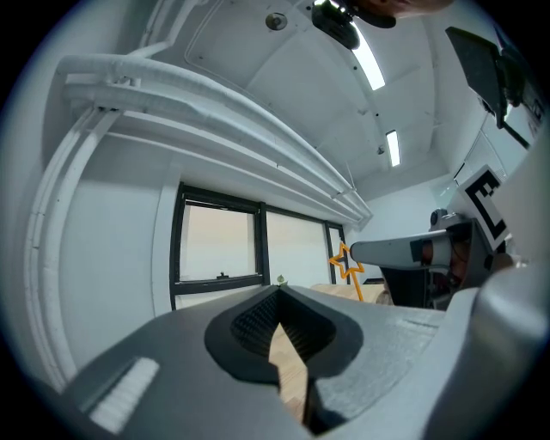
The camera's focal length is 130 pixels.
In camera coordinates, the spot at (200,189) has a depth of 111 cm.
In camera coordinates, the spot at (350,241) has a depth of 298 cm.
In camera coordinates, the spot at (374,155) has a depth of 263 cm.
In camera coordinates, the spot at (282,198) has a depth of 149 cm.
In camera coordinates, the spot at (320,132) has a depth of 212 cm.
